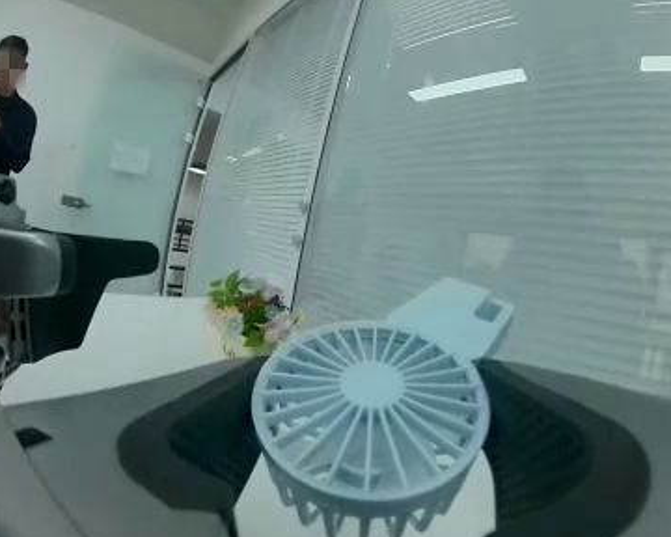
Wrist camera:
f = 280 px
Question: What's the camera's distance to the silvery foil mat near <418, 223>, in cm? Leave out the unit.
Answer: not in this picture

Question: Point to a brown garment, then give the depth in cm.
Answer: brown garment not visible

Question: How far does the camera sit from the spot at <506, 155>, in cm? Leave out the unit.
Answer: 40.0

